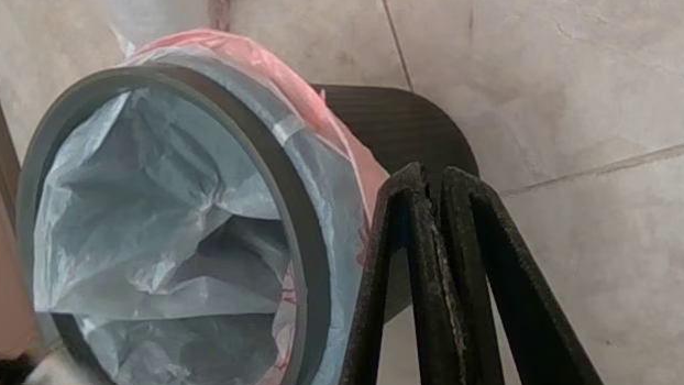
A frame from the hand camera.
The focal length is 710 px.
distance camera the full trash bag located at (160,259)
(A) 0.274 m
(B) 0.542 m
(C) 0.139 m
B
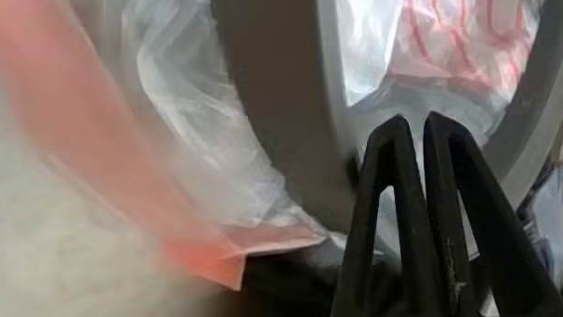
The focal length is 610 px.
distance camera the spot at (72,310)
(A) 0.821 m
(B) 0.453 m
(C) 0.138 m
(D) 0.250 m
B
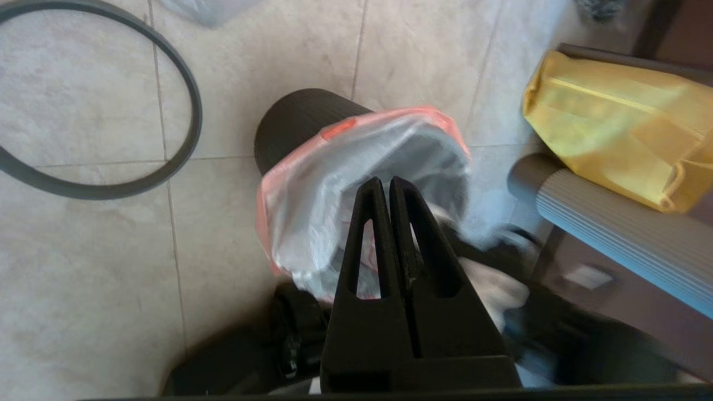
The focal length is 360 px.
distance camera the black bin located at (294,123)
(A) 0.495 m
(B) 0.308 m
A
